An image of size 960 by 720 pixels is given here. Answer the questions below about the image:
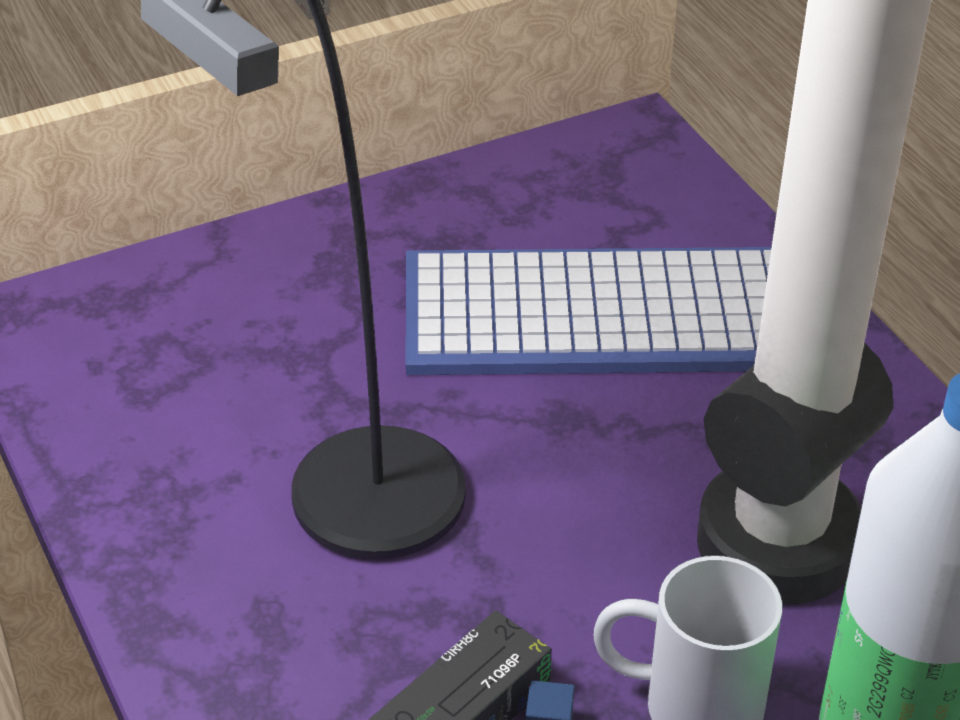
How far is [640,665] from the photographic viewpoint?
1.181m

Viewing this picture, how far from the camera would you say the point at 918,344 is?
253.9 cm

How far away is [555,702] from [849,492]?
0.260 m

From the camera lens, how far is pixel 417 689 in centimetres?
115.6

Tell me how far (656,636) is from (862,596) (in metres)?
0.157

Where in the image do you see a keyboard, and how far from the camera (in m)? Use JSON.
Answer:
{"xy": [584, 310], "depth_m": 1.441}

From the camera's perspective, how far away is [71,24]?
308.6 cm

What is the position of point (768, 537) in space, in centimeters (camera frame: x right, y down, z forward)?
(18.5, 11.4, 124.3)

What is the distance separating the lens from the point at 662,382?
1.409m

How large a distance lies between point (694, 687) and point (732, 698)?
0.94 inches

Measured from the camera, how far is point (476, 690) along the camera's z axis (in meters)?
1.156

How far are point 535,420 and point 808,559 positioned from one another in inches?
9.32

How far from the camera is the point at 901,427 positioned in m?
1.376

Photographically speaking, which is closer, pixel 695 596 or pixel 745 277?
pixel 695 596

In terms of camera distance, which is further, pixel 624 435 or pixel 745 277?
pixel 745 277

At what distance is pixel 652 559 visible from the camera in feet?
4.207

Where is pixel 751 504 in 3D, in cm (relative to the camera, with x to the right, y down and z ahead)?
(17.3, 9.2, 123.6)

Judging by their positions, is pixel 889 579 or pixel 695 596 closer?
pixel 889 579
